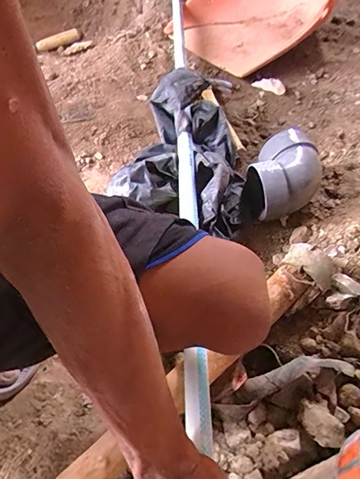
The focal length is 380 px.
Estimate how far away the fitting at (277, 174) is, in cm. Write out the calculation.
Edges: (281, 131), (281, 218)
Real size ≈ 14.3 cm
Size in the image = 218 - 131 = 87 px
Depth = focal length × real size / size in the image = 380 × 14.3 / 87 = 62.5 cm
